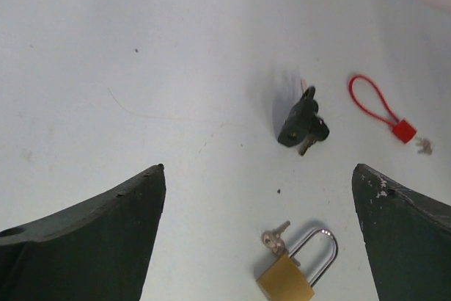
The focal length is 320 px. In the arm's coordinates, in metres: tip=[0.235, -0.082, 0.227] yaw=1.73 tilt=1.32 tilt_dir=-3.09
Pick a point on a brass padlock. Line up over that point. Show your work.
Brass padlock: pixel (284, 284)
Spot straight below the gripper: (182, 231)
Offset right in the picture ≈ 0.114 m
Offset up in the picture ≈ -0.053 m
Picture right, in the arm's axes = (cos(yaw), sin(yaw)) = (cos(1.73), sin(1.73)) = (-0.159, 0.987)
Picture up, in the arm's axes = (-sin(yaw), cos(yaw)) = (-0.987, -0.159)
Move = offset right × picture right + offset up × picture up = 0.114 × (-0.159, 0.987) + (-0.053) × (-0.987, -0.159) = (0.034, 0.121) m
Target = tip + move = (0.235, -0.082) + (0.034, 0.121) = (0.269, 0.039) m
Length of the move = √(0.034² + 0.121²) = 0.126 m
Lined up to begin with (within 0.02 m)? 0.126 ≥ 0.02, so no
